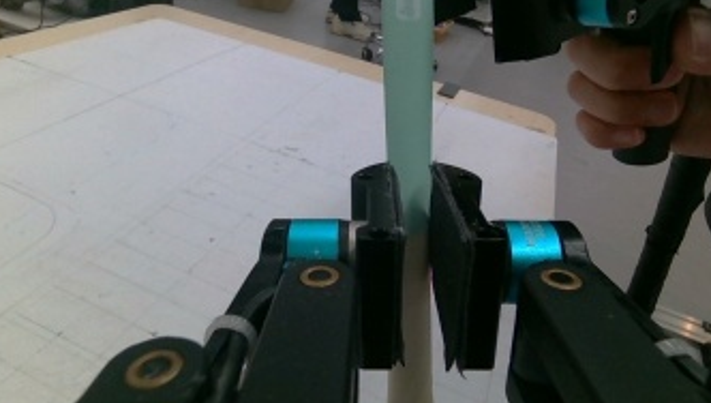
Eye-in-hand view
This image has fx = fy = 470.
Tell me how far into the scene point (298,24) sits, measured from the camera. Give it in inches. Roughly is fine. Point (298,24) sits about 106 in away.
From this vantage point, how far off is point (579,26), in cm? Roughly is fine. Point (579,26) sits about 15 cm away.
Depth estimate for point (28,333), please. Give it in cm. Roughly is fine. About 22 cm.
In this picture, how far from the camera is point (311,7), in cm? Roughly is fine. Maybe 303 cm.
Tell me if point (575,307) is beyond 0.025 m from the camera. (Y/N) Y.
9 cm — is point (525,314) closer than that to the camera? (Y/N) Y.
